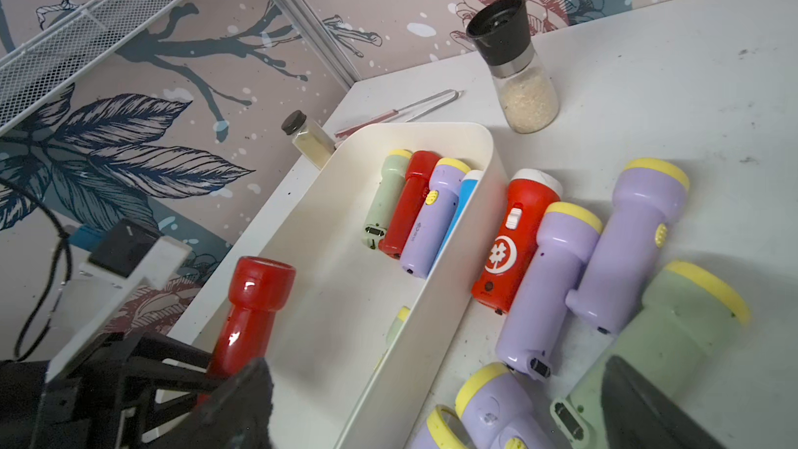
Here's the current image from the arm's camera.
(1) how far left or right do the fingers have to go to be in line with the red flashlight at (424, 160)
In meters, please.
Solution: Roughly 0.017 meters to the left.
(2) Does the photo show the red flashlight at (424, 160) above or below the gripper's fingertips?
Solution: The red flashlight at (424, 160) appears above the gripper's fingertips in the photo.
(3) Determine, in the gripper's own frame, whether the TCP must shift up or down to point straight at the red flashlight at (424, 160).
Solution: Go down.
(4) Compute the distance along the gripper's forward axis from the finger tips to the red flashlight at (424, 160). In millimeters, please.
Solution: 301 millimeters or so.
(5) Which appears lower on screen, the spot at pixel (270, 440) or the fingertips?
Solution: The spot at pixel (270, 440) is lower in the shot.
